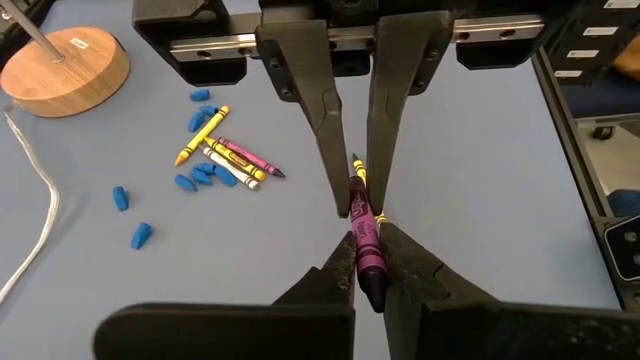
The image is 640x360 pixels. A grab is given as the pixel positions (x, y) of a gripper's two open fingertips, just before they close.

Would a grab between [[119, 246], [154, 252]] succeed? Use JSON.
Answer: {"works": false, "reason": "slips"}

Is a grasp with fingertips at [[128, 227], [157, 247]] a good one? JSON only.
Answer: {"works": true}

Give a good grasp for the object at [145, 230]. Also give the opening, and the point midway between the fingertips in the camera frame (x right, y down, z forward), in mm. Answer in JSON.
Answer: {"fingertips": [[132, 228], [154, 243]], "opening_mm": 31, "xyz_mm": [-171, 50, 307]}

